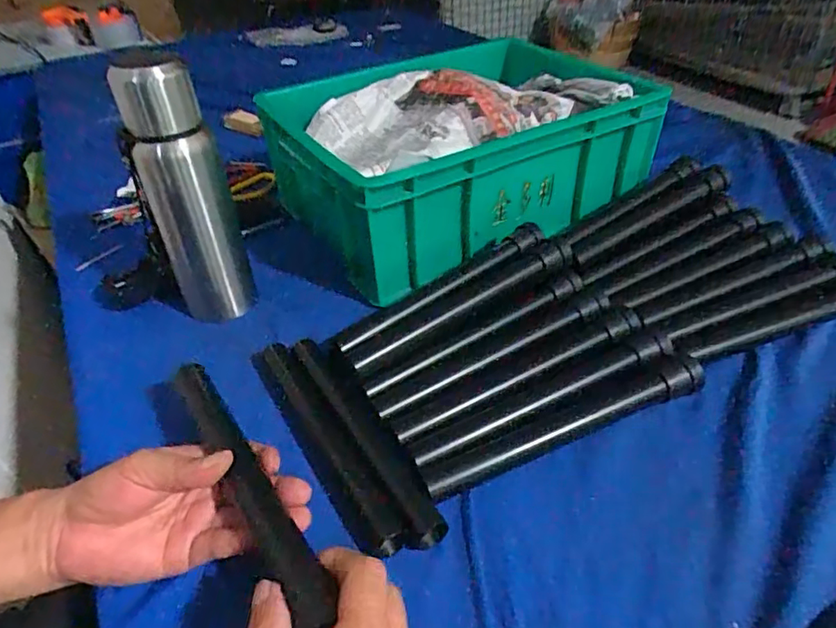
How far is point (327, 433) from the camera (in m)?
0.43
